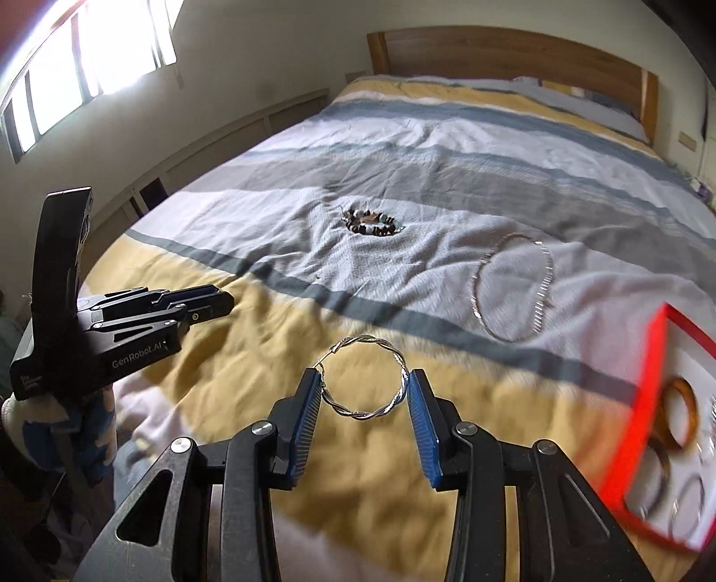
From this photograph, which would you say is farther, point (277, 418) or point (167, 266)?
point (167, 266)

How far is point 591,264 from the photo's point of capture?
240mm

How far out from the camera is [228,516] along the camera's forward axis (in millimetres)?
42

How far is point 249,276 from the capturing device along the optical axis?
312 mm

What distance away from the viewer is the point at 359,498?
14.2 centimetres

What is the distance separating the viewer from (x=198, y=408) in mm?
206

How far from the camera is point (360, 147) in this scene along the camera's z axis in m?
0.577

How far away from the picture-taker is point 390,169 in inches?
17.93

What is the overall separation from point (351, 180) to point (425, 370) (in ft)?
1.197

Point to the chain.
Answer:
(514, 291)

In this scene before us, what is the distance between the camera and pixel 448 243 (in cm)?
29.3

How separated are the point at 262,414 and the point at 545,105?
4.835ft

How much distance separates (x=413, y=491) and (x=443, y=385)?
8.2cm

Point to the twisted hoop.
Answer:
(366, 383)

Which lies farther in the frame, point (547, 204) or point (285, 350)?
point (547, 204)

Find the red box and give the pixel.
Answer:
(645, 403)

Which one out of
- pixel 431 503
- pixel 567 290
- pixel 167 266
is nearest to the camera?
pixel 431 503

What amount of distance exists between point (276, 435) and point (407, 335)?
0.167 m

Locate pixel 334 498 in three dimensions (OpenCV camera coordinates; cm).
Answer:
(-1.9, 12.3, 14.5)

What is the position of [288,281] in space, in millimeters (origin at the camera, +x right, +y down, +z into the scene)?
(-85, -27, 302)
